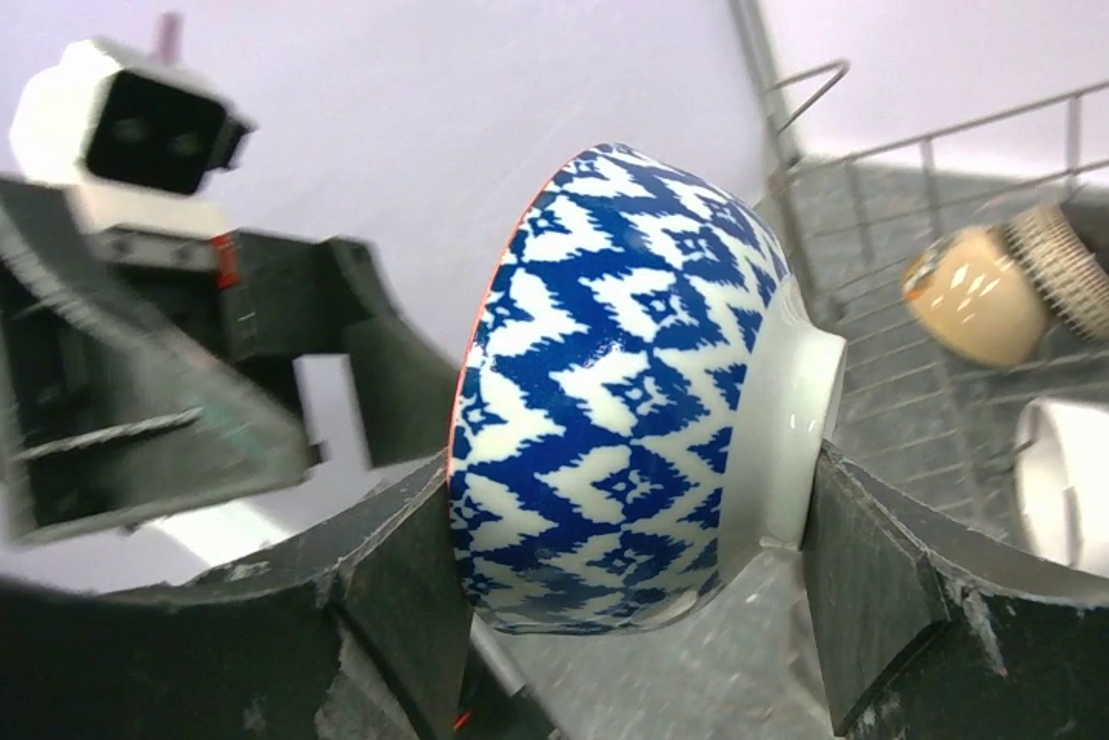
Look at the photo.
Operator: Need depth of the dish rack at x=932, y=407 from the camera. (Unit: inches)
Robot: Seen from the camera, the dish rack at x=932, y=407 lies at a depth of 22 in.
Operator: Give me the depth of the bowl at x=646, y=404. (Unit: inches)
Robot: The camera sees the bowl at x=646, y=404 at a depth of 4 in.
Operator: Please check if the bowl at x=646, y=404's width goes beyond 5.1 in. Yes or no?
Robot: no
